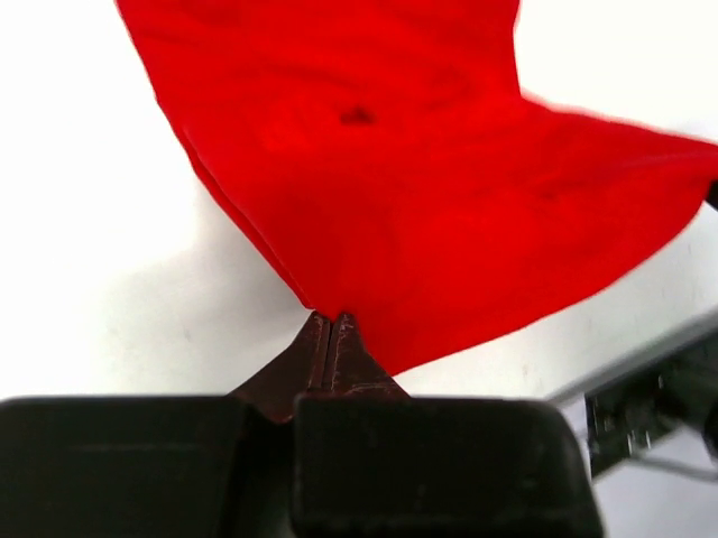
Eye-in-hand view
Prompt: So how far away from us is the surface at (495, 123) in this picture? Answer in millimetres.
Response: approx. 327 millimeters

Prompt: Is the surface at (661, 50) further away from the camera than the surface at (403, 212)? Answer yes or no.
Response: yes

Prompt: Estimate the real-world distance between the surface at (553, 166) and the surface at (569, 343). Answer in millimetres.
Response: approx. 187 millimeters

Prompt: If you measured straight from the surface at (495, 123) to the surface at (127, 341) with a ruler, what would you get? Answer in millimetres.
Response: approx. 308 millimeters

Prompt: Am I right that the surface at (553, 166) is closer to the camera than the surface at (569, 343), or not? Answer yes or no.
Response: yes

Prompt: How far are the surface at (403, 212) and the surface at (235, 70) from each other? Answer in millimetres.
Response: approx. 140 millimeters

Prompt: How far is the surface at (127, 341) from me, looking through this camera? Answer in millimetres.
Response: approx. 303 millimeters

